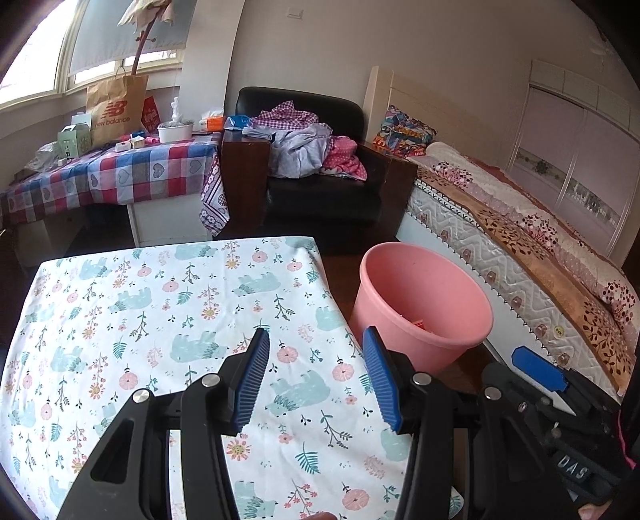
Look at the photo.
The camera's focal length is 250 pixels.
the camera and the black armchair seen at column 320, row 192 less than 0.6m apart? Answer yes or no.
No.
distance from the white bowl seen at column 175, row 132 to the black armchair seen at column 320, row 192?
0.718m.
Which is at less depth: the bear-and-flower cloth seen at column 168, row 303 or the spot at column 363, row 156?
The bear-and-flower cloth seen at column 168, row 303.
